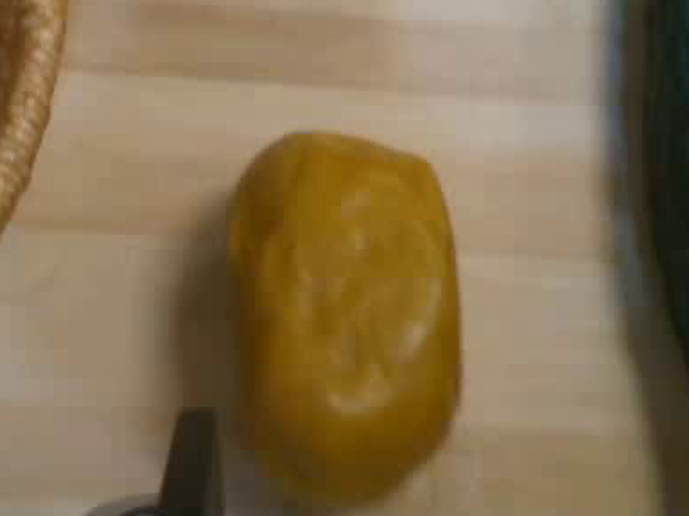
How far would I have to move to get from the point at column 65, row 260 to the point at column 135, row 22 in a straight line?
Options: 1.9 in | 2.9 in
2.9 in
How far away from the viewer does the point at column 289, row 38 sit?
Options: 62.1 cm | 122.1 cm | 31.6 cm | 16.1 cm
31.6 cm
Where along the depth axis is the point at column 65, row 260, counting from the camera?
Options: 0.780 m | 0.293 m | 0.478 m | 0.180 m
0.293 m
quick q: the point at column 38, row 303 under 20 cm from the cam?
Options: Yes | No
No
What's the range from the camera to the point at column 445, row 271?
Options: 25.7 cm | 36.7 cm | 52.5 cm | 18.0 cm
25.7 cm
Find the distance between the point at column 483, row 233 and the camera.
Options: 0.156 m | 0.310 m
0.310 m
